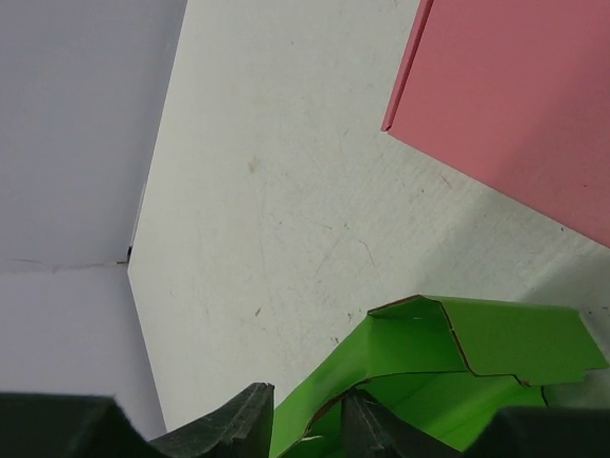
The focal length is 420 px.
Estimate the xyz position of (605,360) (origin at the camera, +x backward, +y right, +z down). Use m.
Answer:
(-0.137, 0.101, 0.044)

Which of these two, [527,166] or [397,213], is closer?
[527,166]

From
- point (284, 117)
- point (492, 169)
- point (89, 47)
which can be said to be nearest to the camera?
point (492, 169)

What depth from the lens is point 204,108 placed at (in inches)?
16.98

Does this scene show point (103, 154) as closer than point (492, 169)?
No

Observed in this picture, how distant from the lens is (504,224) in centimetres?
17.2

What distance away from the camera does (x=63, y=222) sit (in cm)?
72.2

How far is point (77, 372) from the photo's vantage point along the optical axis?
0.678 m

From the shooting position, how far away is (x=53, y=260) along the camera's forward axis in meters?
0.778

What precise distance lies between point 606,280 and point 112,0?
556 millimetres

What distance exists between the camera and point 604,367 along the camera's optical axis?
135 mm

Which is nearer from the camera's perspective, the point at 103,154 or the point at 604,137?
the point at 604,137

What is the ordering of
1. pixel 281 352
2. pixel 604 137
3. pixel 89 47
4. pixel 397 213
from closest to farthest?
pixel 604 137
pixel 397 213
pixel 281 352
pixel 89 47

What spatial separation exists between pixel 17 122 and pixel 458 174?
23.45 inches

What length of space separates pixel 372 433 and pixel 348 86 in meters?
0.206

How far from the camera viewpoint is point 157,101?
0.620 metres

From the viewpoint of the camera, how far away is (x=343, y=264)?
26.3 cm

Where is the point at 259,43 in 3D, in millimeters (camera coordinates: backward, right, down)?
(-329, -35, -146)

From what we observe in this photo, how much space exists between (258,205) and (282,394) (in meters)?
0.156

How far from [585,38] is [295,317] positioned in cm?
24.5

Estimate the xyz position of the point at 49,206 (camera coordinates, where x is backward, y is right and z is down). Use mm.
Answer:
(-685, -421, -37)

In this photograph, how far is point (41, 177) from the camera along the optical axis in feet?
2.095

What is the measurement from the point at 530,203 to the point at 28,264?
0.853m
